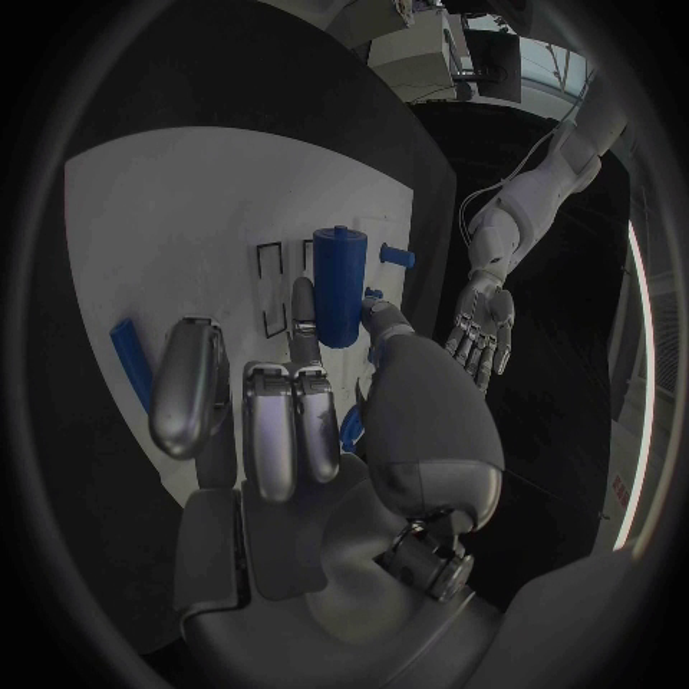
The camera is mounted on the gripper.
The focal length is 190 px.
The depth of pixel column 428, row 205 is 0.345 meters.
Pixel column 188, row 299 is at a depth of 0.097 meters.
Pixel column 306, row 244 lies at roughly 0.147 meters from the camera.
Given pixel column 280, row 138 and pixel column 379, row 188, the farther one from the lens is pixel column 379, row 188.
The range from the camera to pixel column 379, row 234 is 0.232 meters.
The depth of pixel column 272, row 299 is 0.143 meters.
A string stretched from pixel column 379, row 188 to pixel column 280, row 138 would measure 0.143 meters.
Pixel column 306, row 244 lies at a distance from pixel column 428, row 205 of about 0.338 meters.
